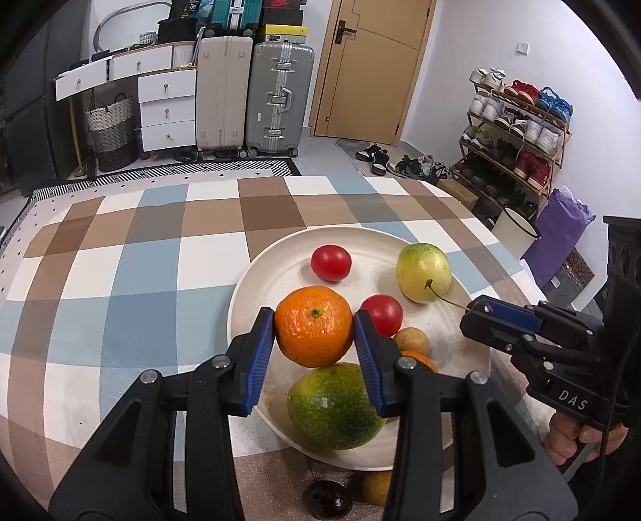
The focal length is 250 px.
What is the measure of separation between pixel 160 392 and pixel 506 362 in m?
0.308

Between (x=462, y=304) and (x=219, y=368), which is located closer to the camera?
(x=219, y=368)

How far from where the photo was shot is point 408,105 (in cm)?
235.0

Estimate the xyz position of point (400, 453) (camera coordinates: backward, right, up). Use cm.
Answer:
(-4.2, 2.1, -4.9)

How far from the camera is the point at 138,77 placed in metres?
0.887

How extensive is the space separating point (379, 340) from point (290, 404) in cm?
6.7

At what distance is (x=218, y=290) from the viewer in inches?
8.28

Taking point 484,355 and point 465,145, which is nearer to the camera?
point 484,355

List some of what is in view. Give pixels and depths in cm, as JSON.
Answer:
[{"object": "round cream plate", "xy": [459, 348], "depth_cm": 19.2}]

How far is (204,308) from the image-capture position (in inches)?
7.66

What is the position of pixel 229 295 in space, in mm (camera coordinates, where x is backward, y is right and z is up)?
(-209, -75, -40)

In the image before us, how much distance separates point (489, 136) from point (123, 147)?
99.32 inches

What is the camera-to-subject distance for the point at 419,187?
0.466 m

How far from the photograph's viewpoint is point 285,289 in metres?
0.216

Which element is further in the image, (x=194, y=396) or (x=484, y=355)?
(x=484, y=355)

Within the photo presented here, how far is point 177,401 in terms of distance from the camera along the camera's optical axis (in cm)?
6.0

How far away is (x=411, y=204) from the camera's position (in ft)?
1.315

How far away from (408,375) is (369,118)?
108.75 inches
